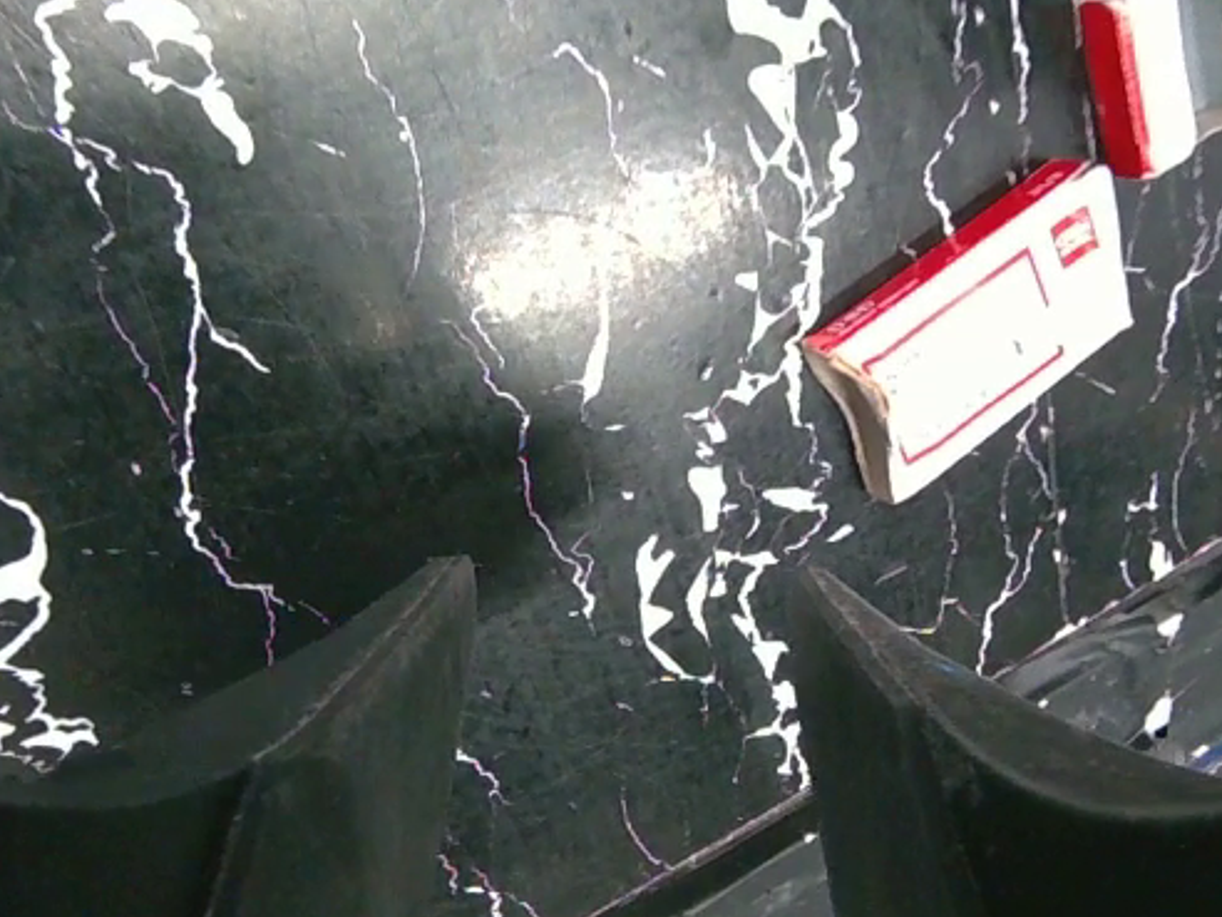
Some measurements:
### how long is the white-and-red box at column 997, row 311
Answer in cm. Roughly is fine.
approx. 7 centimeters

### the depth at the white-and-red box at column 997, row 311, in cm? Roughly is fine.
approx. 19 centimeters

